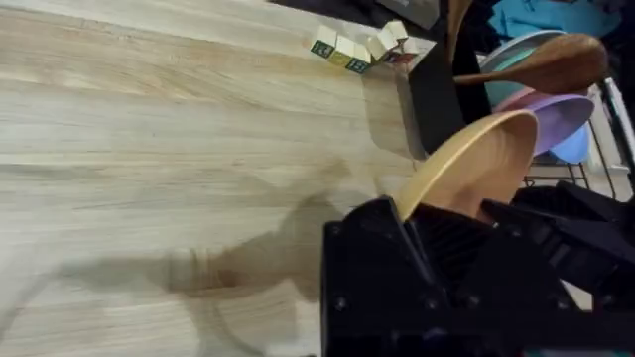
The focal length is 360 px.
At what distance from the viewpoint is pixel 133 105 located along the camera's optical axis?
0.42 m

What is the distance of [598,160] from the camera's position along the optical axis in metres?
0.76

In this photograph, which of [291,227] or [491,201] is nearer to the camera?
[491,201]

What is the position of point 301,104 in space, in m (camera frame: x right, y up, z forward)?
(-0.020, 0.112, 0.520)

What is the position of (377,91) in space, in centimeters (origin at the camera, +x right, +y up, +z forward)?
(10.2, 14.7, 58.8)

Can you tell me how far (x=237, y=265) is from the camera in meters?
0.42

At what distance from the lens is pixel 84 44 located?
1.384ft

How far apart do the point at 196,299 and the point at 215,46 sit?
1.079ft

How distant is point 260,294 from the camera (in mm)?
420

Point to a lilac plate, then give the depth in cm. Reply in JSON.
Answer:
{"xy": [556, 117], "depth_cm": 58.3}

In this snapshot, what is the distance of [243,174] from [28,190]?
0.715 ft

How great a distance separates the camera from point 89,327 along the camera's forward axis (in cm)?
34.7

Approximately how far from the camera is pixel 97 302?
0.35 metres

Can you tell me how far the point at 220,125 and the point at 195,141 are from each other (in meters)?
0.04

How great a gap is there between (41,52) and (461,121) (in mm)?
499

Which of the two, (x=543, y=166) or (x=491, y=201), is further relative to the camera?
(x=543, y=166)

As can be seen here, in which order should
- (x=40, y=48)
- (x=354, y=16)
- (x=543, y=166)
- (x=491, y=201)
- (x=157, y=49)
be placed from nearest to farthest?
(x=491, y=201), (x=40, y=48), (x=157, y=49), (x=543, y=166), (x=354, y=16)

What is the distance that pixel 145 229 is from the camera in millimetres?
390
